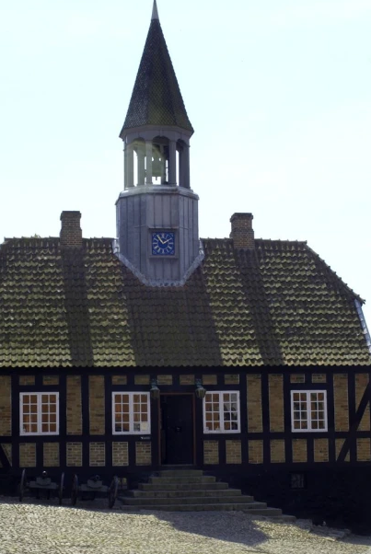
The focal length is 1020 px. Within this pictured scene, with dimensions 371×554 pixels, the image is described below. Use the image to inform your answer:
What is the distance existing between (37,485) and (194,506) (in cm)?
397

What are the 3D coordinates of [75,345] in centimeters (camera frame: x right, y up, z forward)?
(-296, -185, 2755)

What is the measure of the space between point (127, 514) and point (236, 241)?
445 inches

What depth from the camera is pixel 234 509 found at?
26142 millimetres

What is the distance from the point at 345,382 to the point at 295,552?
29.5 feet

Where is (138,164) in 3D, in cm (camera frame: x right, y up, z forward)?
(-144, 347, 3130)

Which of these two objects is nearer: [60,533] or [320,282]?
[60,533]

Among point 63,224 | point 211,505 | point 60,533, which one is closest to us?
point 60,533

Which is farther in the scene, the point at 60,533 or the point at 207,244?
the point at 207,244

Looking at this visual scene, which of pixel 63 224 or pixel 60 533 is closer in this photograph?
pixel 60 533

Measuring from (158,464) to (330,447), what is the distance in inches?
193

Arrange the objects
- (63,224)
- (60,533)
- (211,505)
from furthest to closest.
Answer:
(63,224), (211,505), (60,533)

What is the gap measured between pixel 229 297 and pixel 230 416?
3.76 metres

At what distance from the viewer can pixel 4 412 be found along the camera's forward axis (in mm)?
26790

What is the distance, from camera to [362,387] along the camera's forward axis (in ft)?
94.9

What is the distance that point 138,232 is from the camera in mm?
30684

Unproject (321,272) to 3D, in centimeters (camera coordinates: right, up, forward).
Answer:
(420, 13, 3151)

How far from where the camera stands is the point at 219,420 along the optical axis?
2810cm

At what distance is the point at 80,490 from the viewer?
2525 cm

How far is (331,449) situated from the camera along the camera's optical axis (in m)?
28.5

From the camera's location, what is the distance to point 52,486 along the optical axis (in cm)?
2537

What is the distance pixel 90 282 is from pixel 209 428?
5.45 metres

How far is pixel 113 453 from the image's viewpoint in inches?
1072
